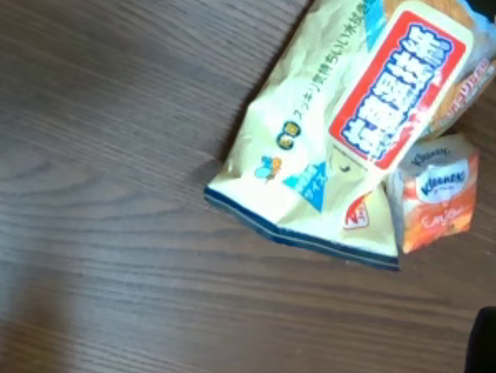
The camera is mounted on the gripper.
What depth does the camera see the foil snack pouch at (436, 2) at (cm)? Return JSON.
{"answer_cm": 32.2}

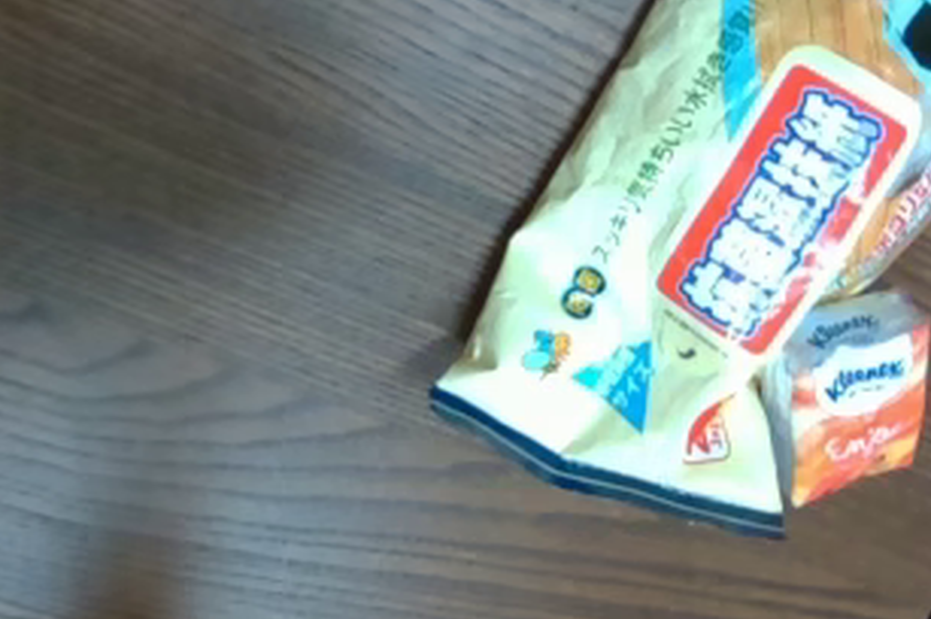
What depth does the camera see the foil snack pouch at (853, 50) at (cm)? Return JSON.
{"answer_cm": 32.2}

